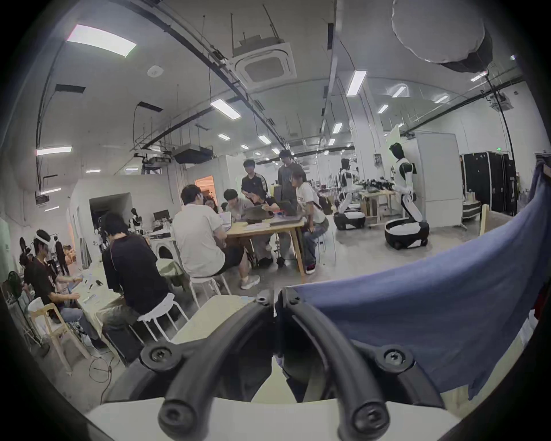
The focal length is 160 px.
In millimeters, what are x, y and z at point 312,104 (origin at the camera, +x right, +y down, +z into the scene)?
(1614, -5094, 5891)

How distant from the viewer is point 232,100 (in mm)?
3279

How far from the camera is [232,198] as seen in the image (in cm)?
246.1

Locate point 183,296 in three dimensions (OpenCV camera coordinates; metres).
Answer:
(-1.129, 0.928, 1.654)

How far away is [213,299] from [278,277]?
1161 millimetres

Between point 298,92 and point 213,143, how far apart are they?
4515mm

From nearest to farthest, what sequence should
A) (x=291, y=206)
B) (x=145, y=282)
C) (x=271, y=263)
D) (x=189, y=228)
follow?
(x=145, y=282), (x=189, y=228), (x=291, y=206), (x=271, y=263)

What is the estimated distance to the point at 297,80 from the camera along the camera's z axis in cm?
440.4

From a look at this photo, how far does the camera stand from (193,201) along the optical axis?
1.401m

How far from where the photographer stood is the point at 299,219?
63.48 inches

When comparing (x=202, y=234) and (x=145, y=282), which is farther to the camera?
(x=202, y=234)

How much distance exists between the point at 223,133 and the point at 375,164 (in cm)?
683.6

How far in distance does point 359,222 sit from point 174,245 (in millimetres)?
3432

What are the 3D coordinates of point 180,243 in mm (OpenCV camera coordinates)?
(-841, 197, 1269)

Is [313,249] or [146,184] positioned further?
[146,184]

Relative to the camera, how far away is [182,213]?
1328 mm

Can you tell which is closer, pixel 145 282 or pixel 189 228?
pixel 145 282

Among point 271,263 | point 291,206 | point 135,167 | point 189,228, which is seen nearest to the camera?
point 189,228

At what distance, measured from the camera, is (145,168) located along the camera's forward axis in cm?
536.2

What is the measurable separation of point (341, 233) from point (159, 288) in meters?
3.238

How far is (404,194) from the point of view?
1855 millimetres

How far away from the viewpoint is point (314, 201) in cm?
203.3

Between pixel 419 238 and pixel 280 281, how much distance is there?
2073mm
